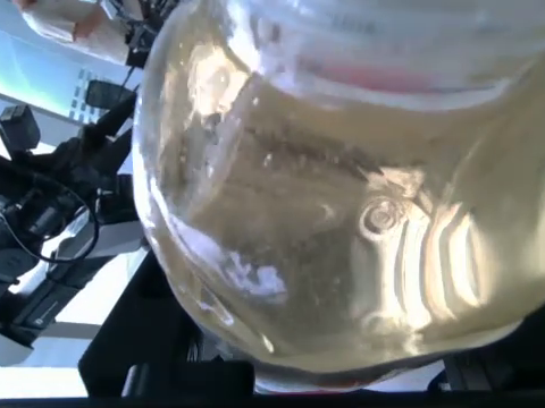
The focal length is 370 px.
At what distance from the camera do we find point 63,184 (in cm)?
46.2

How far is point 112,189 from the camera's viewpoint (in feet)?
1.60

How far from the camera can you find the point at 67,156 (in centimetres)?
46.6

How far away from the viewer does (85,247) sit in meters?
0.49

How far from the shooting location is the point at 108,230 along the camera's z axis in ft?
1.62

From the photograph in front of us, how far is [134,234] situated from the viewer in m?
0.51
